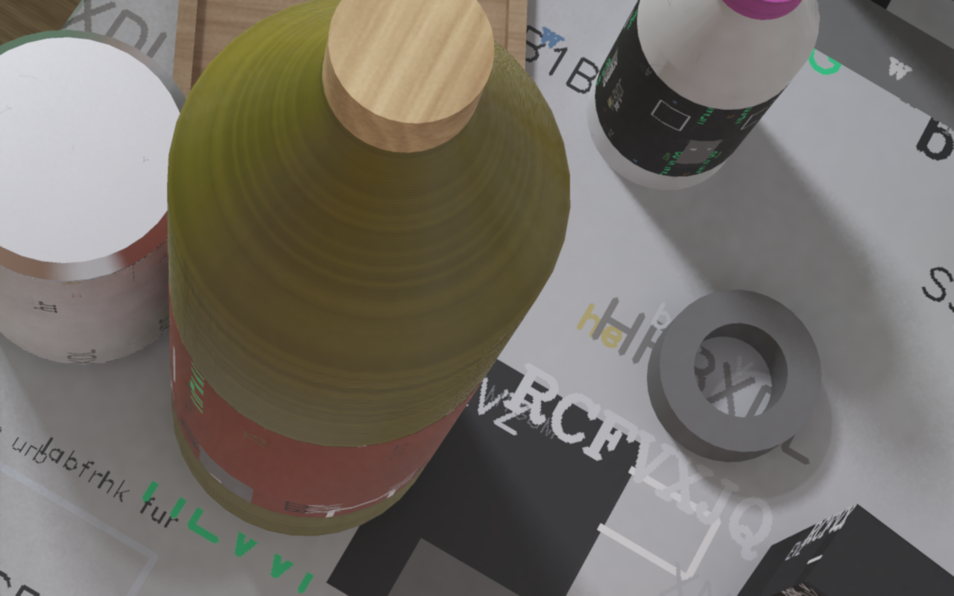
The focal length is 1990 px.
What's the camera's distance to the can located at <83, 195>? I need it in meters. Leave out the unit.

0.547

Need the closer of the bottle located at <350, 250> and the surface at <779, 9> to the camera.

bottle located at <350, 250>

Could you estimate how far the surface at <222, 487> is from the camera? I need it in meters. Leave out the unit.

0.608

